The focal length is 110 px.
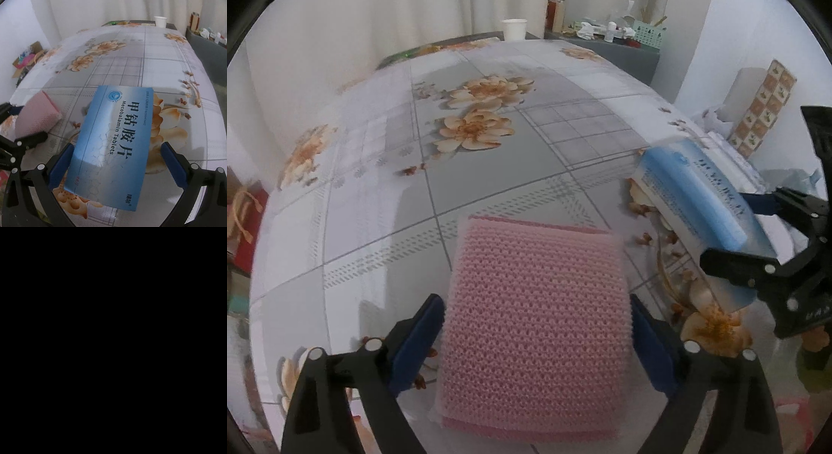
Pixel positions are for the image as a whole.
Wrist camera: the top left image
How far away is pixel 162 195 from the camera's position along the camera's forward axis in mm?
96

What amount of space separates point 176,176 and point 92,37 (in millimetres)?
518

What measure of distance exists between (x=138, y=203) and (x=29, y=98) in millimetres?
371

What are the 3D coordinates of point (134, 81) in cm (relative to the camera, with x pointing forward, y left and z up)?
(19.6, -3.9, 6.0)

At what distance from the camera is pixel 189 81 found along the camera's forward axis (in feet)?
0.568

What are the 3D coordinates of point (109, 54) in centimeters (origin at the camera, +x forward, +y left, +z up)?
(26.6, 1.4, 16.5)

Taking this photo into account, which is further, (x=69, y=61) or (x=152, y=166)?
(x=69, y=61)

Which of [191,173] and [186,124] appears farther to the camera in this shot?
[186,124]

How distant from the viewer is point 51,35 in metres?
0.799

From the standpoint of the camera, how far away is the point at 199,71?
0.184 m

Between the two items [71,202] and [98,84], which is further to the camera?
[98,84]

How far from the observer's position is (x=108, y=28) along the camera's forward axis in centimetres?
42.9

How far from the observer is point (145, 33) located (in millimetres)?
320

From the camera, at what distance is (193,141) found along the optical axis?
0.120m

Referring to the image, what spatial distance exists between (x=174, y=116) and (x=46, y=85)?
0.320m

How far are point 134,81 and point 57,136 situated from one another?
0.176 metres

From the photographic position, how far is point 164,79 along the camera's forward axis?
0.607ft
